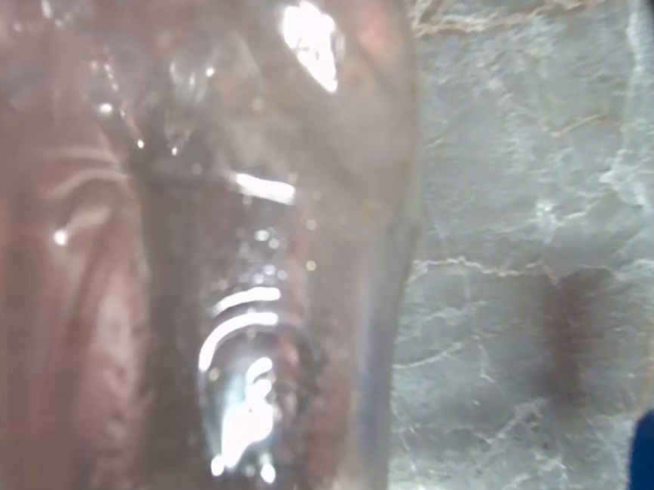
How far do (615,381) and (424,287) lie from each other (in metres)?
0.053

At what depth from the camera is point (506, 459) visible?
12.8cm

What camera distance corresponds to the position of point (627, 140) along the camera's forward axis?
13.3 centimetres

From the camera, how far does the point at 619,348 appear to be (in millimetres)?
136

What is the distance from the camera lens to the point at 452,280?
12.0 centimetres

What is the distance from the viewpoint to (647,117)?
0.135 meters

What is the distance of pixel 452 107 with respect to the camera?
4.61 inches

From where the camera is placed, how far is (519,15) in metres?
0.121

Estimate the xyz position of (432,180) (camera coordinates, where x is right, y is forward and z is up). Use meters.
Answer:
(0.021, 0.116, 0.013)

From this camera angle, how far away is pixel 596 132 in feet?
0.426

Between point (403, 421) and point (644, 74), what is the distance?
0.092 m

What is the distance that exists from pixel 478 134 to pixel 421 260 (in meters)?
0.028

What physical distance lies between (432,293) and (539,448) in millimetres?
44

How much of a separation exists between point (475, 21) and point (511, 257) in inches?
1.91

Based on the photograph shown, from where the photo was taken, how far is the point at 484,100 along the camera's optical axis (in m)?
0.120

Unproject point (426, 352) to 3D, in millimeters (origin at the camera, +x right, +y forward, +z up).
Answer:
(20, 119, -22)

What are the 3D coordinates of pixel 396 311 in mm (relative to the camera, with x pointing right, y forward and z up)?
(14, 115, -13)

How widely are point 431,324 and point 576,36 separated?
0.068 meters
